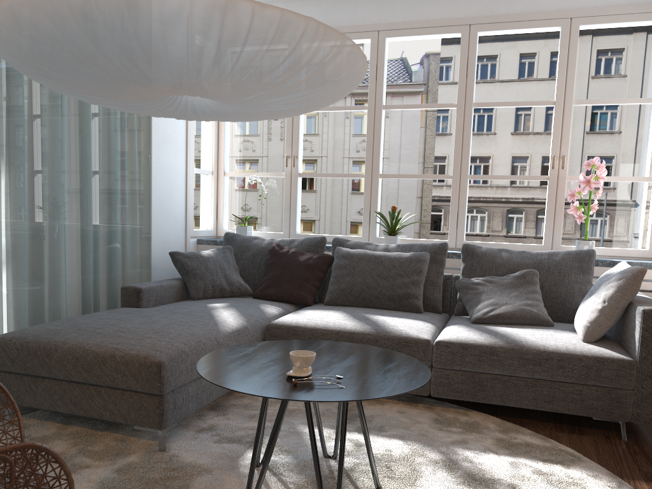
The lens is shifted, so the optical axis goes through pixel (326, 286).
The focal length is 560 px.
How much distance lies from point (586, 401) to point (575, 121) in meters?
56.1

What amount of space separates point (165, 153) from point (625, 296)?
10.4ft

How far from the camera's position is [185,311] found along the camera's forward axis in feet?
10.8

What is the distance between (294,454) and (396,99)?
60.3m

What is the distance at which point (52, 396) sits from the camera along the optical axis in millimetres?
2507

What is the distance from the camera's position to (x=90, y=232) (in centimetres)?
348

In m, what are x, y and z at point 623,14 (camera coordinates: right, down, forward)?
(2.02, -1.85, 3.84)

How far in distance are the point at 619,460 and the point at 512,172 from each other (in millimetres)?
56707

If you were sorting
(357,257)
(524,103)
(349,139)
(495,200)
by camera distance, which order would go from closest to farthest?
(357,257) → (524,103) → (495,200) → (349,139)

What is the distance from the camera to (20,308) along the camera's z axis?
302 cm

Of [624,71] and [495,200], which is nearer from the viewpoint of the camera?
[624,71]

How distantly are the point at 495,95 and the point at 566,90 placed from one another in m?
56.2

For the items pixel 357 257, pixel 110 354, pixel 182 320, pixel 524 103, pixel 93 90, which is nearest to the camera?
pixel 93 90

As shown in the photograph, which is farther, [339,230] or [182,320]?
[339,230]

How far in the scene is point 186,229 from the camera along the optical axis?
4.49 metres

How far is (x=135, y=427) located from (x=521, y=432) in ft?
5.91

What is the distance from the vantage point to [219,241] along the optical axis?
4.61 m

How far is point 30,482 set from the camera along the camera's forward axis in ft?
4.48

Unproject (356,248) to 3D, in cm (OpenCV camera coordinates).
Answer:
(21, -27, 395)

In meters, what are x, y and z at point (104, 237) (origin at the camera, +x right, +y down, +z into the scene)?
(-1.42, -0.32, 3.61)

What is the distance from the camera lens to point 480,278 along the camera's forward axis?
3.55 metres

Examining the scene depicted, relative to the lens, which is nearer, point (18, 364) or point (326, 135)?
point (18, 364)

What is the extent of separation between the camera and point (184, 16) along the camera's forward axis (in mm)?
1648
